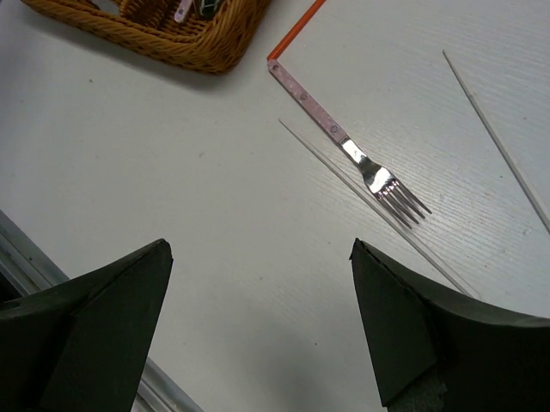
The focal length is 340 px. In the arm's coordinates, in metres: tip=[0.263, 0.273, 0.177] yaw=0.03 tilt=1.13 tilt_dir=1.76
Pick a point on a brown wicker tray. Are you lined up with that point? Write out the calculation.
Brown wicker tray: pixel (198, 45)
Going straight down, the gripper lands at: (325, 266)
Offset right in the image ≈ -0.096 m
Offset up in the image ≈ 0.194 m
Image right, in the arm's axes = (cos(yaw), sin(yaw)) = (cos(0.03), sin(0.03)) = (1.000, 0.030)
Image up, in the arm's axes = (-sin(yaw), cos(yaw)) = (-0.030, 1.000)
Move = offset right * image right + offset up * image up = -0.096 * (1.000, 0.030) + 0.194 * (-0.030, 1.000) = (-0.102, 0.191) m
Target = tip + move = (0.263, 0.273) + (-0.102, 0.191) = (0.161, 0.464) m
Length of the move = sqrt((-0.102)^2 + 0.191^2) = 0.217 m
Lined up (within 0.02 m)? 0.217 >= 0.02, so no
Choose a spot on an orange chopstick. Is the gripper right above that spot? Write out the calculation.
Orange chopstick: pixel (285, 40)
Going straight down, the gripper lands at: (325, 266)
Offset right in the image ≈ -0.030 m
Offset up in the image ≈ 0.226 m
Image right, in the arm's axes = (cos(yaw), sin(yaw)) = (cos(0.03), sin(0.03)) = (1.000, 0.030)
Image up, in the arm's axes = (-sin(yaw), cos(yaw)) = (-0.030, 1.000)
Move = offset right * image right + offset up * image up = -0.030 * (1.000, 0.030) + 0.226 * (-0.030, 1.000) = (-0.037, 0.225) m
Target = tip + move = (0.263, 0.273) + (-0.037, 0.225) = (0.226, 0.498) m
Length of the move = sqrt((-0.037)^2 + 0.225^2) = 0.228 m
Lined up (within 0.02 m)? 0.228 >= 0.02, so no
